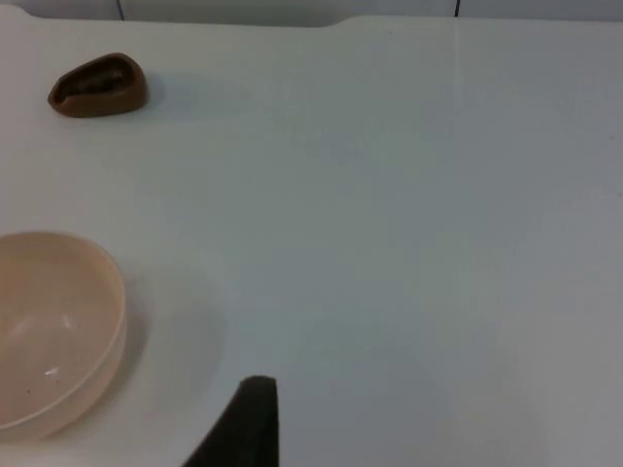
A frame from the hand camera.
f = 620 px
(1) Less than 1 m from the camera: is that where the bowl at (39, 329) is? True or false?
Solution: True
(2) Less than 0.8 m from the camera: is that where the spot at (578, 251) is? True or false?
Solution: True
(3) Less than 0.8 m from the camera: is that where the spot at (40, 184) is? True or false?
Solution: True
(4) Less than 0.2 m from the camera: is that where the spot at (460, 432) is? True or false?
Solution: False
